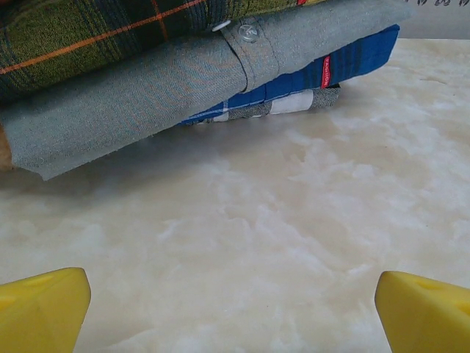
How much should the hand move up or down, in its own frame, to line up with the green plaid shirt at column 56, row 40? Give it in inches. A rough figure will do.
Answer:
The gripper should go 3 in up.
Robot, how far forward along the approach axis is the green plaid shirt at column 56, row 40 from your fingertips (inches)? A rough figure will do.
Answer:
About 3 in along the axis.
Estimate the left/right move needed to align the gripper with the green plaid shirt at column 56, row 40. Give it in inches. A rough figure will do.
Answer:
Maybe 3 in to the left.
